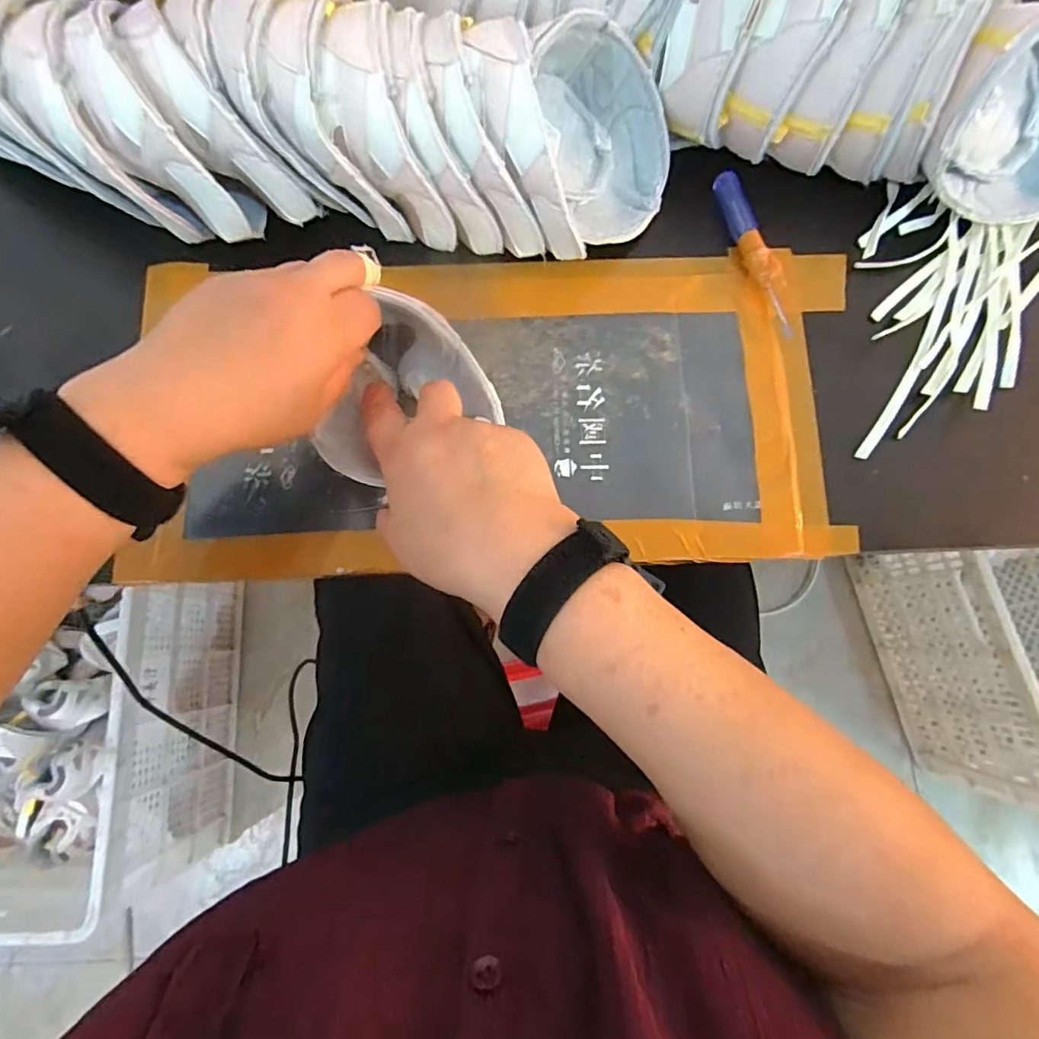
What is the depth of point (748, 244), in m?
0.354
